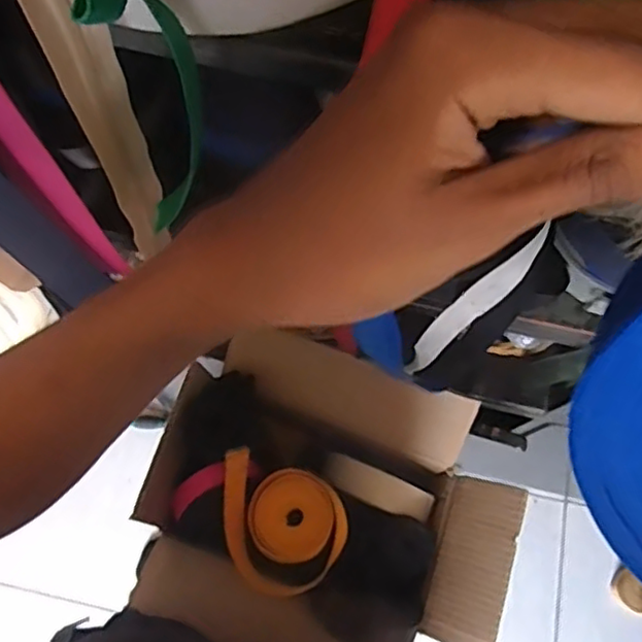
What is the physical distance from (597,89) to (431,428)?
65.9 centimetres

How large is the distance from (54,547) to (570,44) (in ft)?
4.729

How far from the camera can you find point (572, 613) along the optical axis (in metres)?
1.309

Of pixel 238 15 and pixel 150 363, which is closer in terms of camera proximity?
pixel 150 363

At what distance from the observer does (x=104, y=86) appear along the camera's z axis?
28.6 cm

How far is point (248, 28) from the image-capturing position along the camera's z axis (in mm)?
283

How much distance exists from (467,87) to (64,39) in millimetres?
186

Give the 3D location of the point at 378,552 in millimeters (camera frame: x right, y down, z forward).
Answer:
(64, 257, 738)

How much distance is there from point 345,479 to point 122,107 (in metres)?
0.556

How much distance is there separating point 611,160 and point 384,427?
25.99 inches

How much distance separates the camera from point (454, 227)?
15.0cm

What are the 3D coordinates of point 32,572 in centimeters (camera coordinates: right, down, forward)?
(-58.2, 50.7, 132.6)

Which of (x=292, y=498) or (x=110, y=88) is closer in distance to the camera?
(x=110, y=88)

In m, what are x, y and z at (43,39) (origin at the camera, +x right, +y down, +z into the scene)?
(-0.105, -0.106, 0.242)

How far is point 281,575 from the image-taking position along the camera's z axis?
0.691m

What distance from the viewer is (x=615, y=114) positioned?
0.447 ft

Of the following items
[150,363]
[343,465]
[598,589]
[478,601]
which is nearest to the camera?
[150,363]

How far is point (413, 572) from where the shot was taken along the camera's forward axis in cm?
73.5

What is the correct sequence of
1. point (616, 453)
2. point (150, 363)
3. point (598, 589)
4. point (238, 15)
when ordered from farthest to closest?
point (598, 589)
point (238, 15)
point (150, 363)
point (616, 453)

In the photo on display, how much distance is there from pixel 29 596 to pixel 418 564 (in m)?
0.953

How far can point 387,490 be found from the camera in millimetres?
761

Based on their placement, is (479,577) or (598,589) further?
(598,589)

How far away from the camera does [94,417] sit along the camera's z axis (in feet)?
0.769
